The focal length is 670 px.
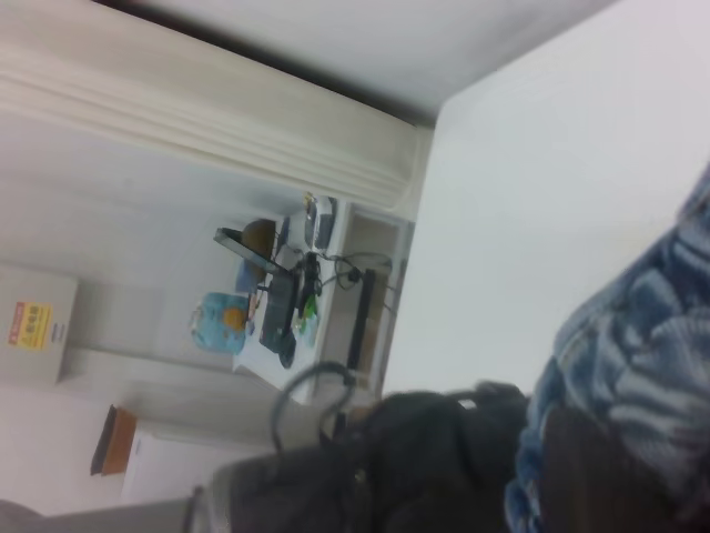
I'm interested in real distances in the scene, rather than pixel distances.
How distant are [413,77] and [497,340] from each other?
45.1cm

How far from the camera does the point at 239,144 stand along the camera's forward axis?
0.931m

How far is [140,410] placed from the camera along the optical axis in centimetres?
311.2

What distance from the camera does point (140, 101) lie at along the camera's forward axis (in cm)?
87.7

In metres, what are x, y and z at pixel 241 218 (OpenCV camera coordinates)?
(-0.448, -0.230, 2.795)

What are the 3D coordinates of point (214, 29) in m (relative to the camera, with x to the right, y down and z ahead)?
(-0.181, -0.329, 0.915)

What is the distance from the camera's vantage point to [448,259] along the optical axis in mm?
823

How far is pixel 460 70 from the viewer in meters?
0.919

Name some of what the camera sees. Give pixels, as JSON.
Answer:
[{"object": "gathered waistband", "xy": [632, 354]}]

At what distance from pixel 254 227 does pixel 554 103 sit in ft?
7.003

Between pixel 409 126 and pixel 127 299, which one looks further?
pixel 127 299

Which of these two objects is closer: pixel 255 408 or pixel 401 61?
pixel 401 61

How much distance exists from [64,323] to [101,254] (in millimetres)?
347

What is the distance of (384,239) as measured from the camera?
6.837ft

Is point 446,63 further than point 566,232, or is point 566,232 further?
point 446,63

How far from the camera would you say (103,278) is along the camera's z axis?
3.019 metres

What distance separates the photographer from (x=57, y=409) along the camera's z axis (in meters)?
3.028

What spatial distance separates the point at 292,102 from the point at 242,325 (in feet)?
6.490
